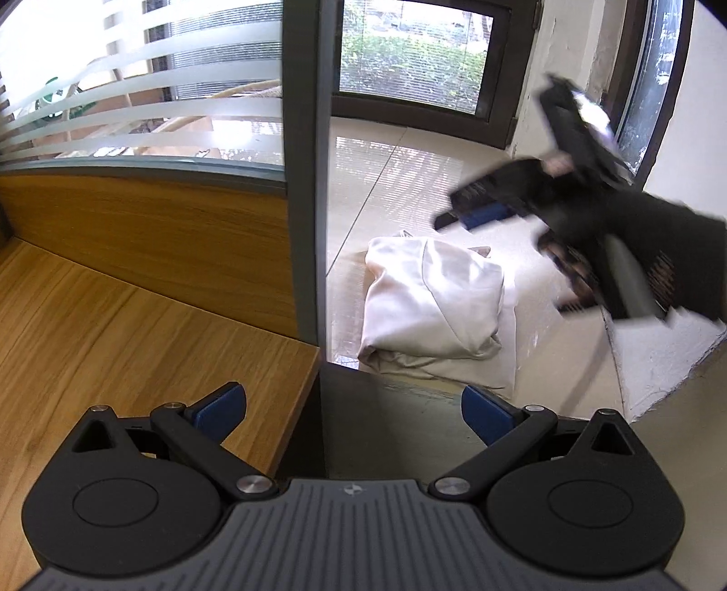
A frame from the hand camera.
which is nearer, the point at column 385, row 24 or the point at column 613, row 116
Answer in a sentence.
The point at column 613, row 116 is in front.

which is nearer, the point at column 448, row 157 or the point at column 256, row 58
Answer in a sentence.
The point at column 256, row 58 is in front.

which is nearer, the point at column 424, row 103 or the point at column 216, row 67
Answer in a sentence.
The point at column 216, row 67 is in front.

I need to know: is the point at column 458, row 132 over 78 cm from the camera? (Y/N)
Y

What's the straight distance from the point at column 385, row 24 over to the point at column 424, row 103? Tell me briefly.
About 31.9 cm apart.

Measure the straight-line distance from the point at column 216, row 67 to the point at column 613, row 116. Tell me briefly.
Approximately 97.6 cm.

